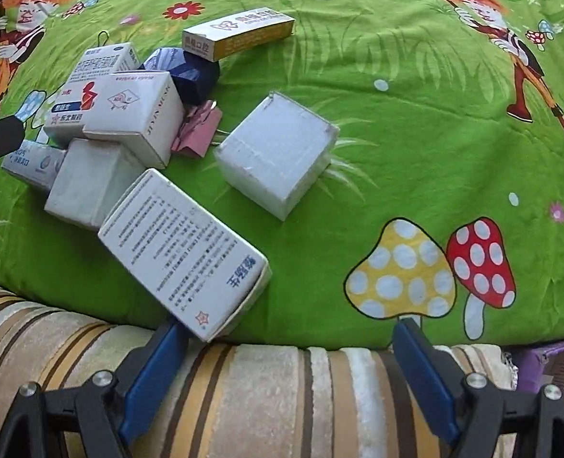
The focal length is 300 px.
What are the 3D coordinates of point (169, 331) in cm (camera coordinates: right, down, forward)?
(-4.2, 3.8, 9.9)

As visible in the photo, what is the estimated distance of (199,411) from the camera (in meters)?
0.090

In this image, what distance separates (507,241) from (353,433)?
0.502 ft

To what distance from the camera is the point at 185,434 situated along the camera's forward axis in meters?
0.081

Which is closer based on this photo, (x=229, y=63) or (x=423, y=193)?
(x=423, y=193)

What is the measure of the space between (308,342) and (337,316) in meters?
0.020

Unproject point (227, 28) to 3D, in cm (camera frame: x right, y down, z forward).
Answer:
(-3.4, -12.4, 15.0)

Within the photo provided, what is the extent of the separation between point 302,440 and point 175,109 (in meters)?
0.173

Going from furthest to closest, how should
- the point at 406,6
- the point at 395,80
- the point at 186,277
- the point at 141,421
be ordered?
1. the point at 406,6
2. the point at 395,80
3. the point at 186,277
4. the point at 141,421

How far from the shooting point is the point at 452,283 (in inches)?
5.73

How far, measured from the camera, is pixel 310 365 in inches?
4.61

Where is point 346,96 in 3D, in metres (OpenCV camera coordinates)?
(0.041, -0.087, 0.175)

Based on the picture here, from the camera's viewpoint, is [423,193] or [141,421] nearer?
[141,421]

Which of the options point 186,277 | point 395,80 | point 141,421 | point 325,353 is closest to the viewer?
point 141,421

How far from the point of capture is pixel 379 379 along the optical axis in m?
0.108

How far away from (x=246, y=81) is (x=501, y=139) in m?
0.189

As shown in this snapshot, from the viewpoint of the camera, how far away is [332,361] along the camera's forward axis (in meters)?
0.121

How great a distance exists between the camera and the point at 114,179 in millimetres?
131

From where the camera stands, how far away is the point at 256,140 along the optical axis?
0.129 meters

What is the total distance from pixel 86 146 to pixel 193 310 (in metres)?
0.108

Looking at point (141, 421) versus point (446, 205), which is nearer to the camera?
point (141, 421)

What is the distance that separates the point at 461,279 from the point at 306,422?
4.64 inches

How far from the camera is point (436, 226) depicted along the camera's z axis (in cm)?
15.2
